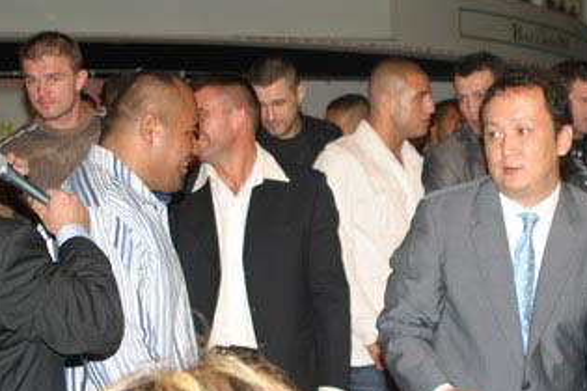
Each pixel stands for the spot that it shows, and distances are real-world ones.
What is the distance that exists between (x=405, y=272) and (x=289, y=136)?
2399 mm

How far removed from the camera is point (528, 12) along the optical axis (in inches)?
455

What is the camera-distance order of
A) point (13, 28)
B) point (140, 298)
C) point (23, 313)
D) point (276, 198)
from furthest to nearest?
point (13, 28) → point (276, 198) → point (140, 298) → point (23, 313)

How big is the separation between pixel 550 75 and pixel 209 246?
1281 mm

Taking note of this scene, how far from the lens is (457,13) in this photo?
10.9 m

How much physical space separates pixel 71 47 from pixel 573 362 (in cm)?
213

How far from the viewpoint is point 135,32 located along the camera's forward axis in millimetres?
8900

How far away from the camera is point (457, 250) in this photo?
118 inches

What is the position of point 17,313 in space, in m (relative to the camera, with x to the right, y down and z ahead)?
(-0.51, 0.22, 2.46)

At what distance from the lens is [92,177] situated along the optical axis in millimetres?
3009

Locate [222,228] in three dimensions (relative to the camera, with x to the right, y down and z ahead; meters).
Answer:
(-0.22, 0.10, 3.98)

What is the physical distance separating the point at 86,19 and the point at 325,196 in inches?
202

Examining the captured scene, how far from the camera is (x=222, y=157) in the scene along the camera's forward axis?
13.1ft

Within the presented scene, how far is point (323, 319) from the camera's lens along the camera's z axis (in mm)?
3952

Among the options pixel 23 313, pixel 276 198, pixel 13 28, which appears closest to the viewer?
pixel 23 313

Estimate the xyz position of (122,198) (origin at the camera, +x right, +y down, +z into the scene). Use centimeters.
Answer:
(-39, 1, 297)

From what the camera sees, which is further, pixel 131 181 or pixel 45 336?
pixel 131 181

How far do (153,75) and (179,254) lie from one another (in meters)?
0.96

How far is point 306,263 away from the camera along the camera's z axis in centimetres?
397

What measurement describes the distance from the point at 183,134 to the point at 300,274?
3.08 feet

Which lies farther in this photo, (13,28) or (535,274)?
(13,28)

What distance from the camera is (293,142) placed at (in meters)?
5.39

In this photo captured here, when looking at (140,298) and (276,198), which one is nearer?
(140,298)
